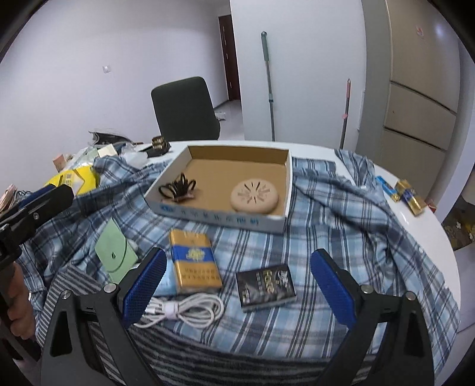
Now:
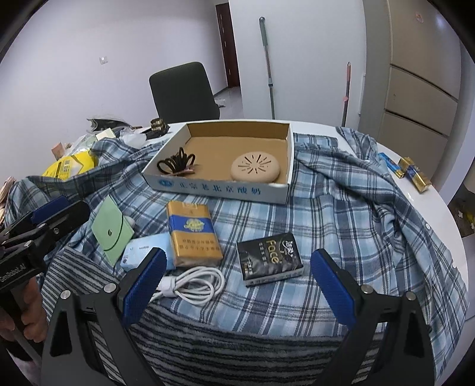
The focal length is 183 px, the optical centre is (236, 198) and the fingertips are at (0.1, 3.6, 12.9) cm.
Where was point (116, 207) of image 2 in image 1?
[119, 230]
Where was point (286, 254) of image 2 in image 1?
[281, 284]
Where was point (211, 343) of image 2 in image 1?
[211, 362]
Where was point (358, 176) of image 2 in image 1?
[353, 206]
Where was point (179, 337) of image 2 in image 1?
[182, 357]
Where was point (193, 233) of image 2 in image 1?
[194, 263]
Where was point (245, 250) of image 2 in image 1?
[243, 279]
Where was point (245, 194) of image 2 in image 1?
[244, 224]
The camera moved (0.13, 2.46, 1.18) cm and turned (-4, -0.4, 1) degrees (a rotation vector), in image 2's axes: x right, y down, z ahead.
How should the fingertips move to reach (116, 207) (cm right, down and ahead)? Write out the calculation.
Same point in image 1: (119, 230)
Lens distortion: too large to triangulate
Estimated depth ≈ 22.5 cm
Right of the camera ≈ -17.5 cm
Down from the camera ≈ 1.4 cm
From the fingertips = (right, down, depth) - fingertips = (-17.5, 1.4, 22.5) - (0.1, 3.6, 12.9) = (-17.6, -2.2, 9.6) cm
Between the fingers? no
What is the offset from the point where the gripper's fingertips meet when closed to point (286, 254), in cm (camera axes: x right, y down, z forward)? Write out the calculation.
Same point in image 1: (281, 284)
Lens distortion: too large to triangulate
Estimated depth ≈ 17.9 cm
Right of the camera ≈ 5.2 cm
Down from the camera ≈ 5.8 cm
From the fingertips = (right, down, depth) - fingertips = (5.2, 5.8, 17.9) - (0.1, 3.6, 12.9) = (5.1, 2.2, 5.0) cm
Between the fingers? no
